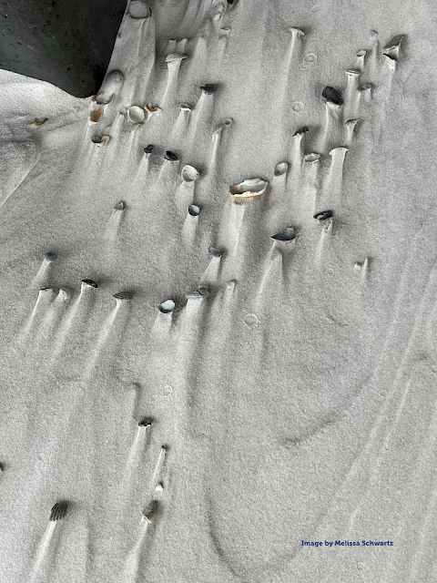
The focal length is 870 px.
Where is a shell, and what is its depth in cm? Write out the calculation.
Pixel: (248, 188)
Edges: (229, 191), (268, 183)
Apparent size = √((268 - 229)² + (191 - 183)²) = 40 px
Actual size ≈ 7.0 cm
Depth = focal length × actual size / apparent size = 870 × 7.0 / 40 = 152.2 cm
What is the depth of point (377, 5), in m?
1.67
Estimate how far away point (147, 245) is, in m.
1.53
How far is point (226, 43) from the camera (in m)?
1.68
